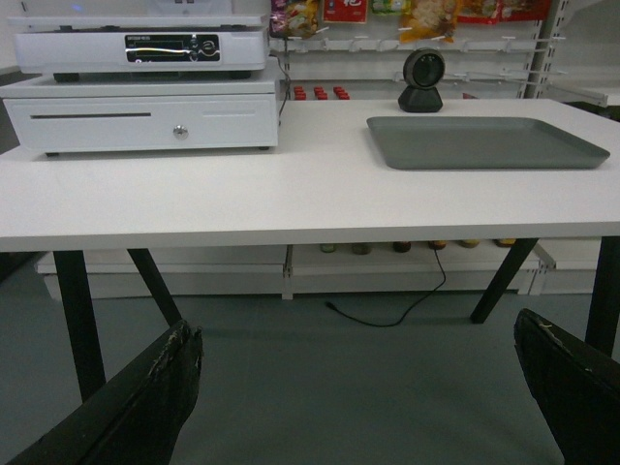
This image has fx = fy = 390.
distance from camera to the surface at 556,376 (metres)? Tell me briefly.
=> The surface at 556,376 is at a depth of 0.085 metres.
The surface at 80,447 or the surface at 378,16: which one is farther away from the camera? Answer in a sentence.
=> Of the pair the surface at 80,447 and the surface at 378,16, the one farther out is the surface at 378,16.
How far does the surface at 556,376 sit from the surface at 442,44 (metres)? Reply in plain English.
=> Straight-line distance, the surface at 442,44 to the surface at 556,376: 1.537 metres.
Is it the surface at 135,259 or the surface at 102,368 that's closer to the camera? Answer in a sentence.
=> Comparing the surface at 135,259 and the surface at 102,368, the smaller distance from the camera belongs to the surface at 102,368.
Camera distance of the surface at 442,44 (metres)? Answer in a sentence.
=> The distance from the camera to the surface at 442,44 is 1.380 metres.
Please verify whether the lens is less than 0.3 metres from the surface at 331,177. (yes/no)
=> No.
